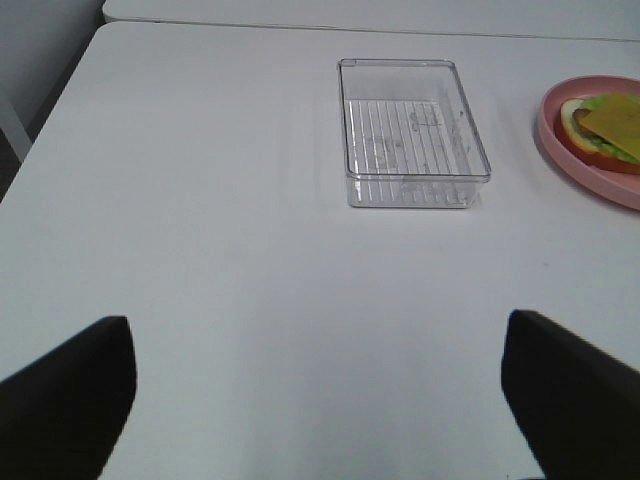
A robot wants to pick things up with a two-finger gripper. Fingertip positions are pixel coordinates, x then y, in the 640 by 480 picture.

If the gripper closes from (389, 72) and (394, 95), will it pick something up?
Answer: Yes

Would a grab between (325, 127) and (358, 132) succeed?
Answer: Yes

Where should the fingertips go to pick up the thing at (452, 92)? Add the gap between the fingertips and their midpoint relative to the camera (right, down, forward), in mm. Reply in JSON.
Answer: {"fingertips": [[436, 128], [481, 126]], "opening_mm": 50, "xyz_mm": [152, -98, 535]}

